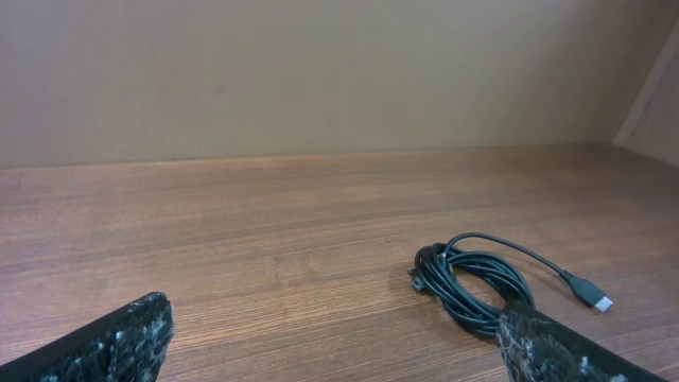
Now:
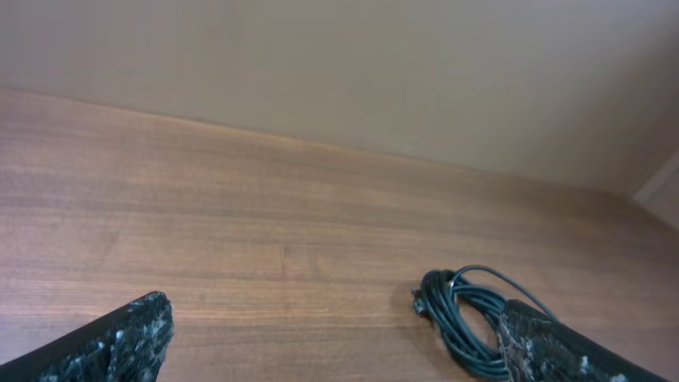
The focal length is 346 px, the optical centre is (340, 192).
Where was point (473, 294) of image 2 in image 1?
[469, 261]
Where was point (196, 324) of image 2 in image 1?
[196, 347]
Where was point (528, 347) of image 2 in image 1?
on the gripper
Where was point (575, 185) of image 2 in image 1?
[555, 141]
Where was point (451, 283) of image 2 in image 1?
[443, 255]
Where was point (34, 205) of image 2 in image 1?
[18, 270]
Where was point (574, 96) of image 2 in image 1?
[530, 55]
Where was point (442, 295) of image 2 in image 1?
[437, 268]
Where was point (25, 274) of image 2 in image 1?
[16, 336]
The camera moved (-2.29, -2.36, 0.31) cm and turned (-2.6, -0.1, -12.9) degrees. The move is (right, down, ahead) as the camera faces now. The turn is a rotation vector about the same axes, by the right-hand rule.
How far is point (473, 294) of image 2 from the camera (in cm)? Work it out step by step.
Match in image 1: (469, 261)
Lens distortion: small
Corrected for the turn = (469, 261) rotated by (2.6, 0.1, 12.9) degrees = (452, 272)
Disparity in y = 272 - 294 = -22 px
Pixels from centre = 272 - 192 = 80 px
Depth = (focal length · move down - pixels from centre · move ahead) / disparity = (346 · (-2.36) - 80 · 0.31) / (-22) = (-816.56 - 24.8) / (-22) = -841.36 / (-22) = 38.2 cm
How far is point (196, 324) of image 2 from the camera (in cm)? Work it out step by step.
Match in image 1: (196, 347)
Lens distortion: small
Corrected for the turn = (196, 347) rotated by (2.6, 0.1, 12.9) degrees = (170, 293)
Disparity in y = 293 - 324 = -31 px
Pixels from centre = 293 - 192 = 101 px
Depth = (focal length · move down - pixels from centre · move ahead) / disparity = (346 · (-2.36) - 101 · 0.31) / (-31) = (-816.56 - 31.31) / (-31) = -847.87 / (-31) = 27.4 cm
